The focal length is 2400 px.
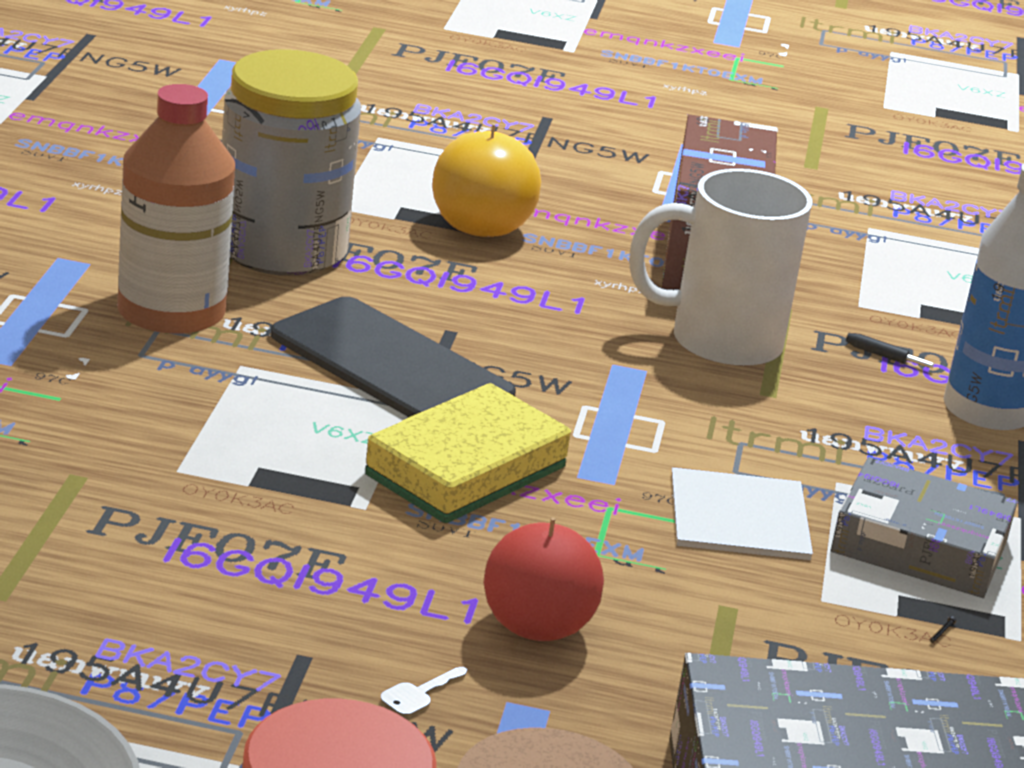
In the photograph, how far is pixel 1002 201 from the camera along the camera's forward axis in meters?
1.795

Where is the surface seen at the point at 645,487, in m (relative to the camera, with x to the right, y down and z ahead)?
(0.077, 0.060, 1.382)

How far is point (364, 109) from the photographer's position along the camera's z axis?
180.5cm

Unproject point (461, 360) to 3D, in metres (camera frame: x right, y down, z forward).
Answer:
(-0.031, -0.014, 1.470)

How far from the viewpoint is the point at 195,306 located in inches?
57.85

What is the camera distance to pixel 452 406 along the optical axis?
1.384 meters

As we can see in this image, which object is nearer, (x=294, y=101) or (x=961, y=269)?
(x=294, y=101)

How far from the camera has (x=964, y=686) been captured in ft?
3.787

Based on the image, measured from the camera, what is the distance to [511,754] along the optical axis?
114.9 cm

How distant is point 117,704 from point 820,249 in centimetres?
71.4

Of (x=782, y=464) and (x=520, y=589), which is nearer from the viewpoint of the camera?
(x=520, y=589)

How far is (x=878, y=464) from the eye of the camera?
1380 mm

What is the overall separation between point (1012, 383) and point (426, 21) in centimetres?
69.5

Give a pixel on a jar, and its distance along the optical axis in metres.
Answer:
(291, 160), 1.510 metres

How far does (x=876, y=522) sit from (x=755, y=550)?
68mm

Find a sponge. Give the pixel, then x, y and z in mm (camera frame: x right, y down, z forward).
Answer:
(466, 452), at (-25, 38, 1341)

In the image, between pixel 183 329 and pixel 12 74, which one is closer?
pixel 183 329

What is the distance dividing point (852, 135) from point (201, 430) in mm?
698

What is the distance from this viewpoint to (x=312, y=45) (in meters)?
1.902
